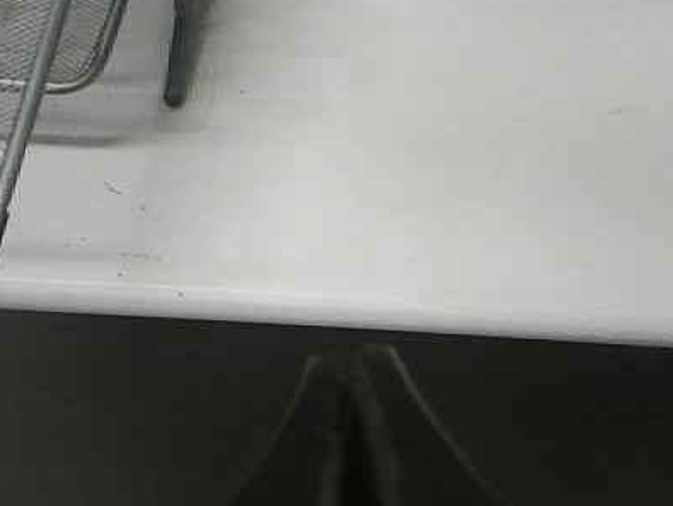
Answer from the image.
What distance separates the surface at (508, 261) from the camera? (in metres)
0.409 metres
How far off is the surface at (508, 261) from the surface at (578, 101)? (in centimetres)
10.7 centimetres
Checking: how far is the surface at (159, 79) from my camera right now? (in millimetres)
463 millimetres
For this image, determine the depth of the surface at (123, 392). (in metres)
1.142 metres
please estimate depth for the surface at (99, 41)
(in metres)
0.404 metres
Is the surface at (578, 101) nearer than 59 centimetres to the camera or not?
Yes
